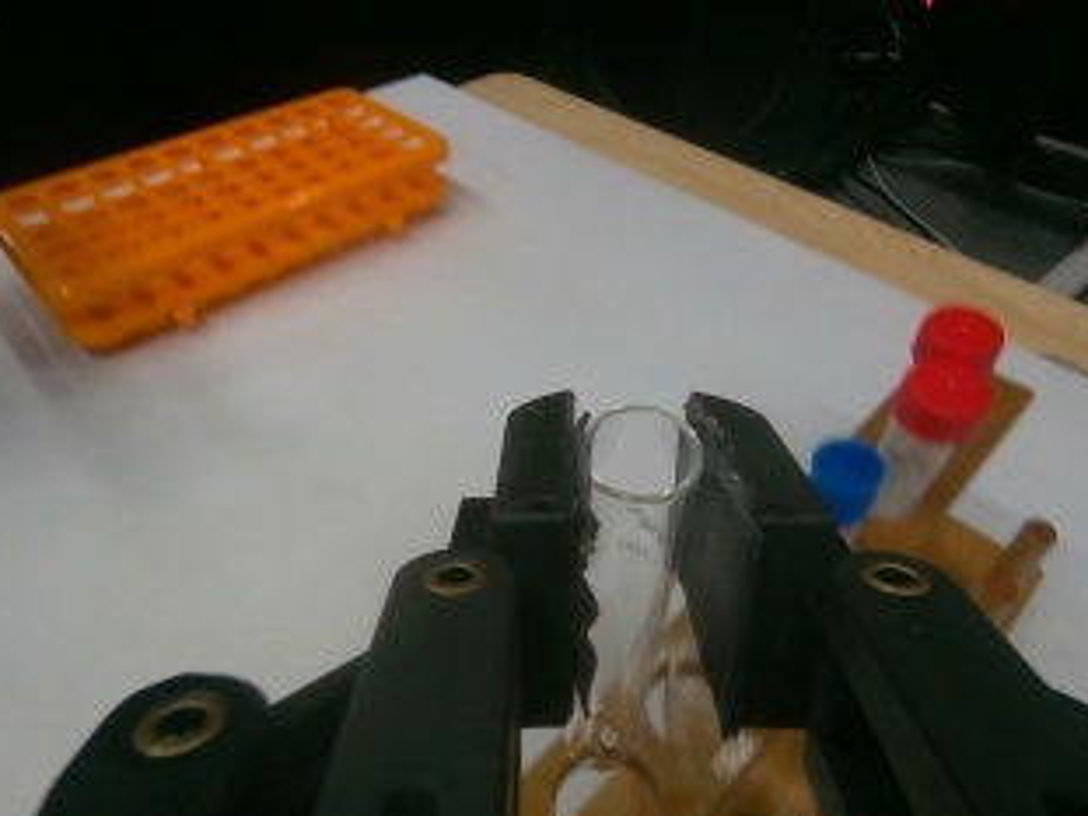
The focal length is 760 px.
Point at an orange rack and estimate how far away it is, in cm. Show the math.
Location: (162, 229)
Opposite edges: (28, 278), (446, 149)
Size in pixels = √((446 − 28)² + (278 − 149)²) = 437 px
True size ≈ 23.4 cm
Distance = focal length × true size / size in pixels = 760 × 23.4 / 437 = 40.7 cm
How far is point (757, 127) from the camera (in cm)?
157.6
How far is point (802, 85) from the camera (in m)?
1.53
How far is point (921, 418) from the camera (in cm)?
18.3
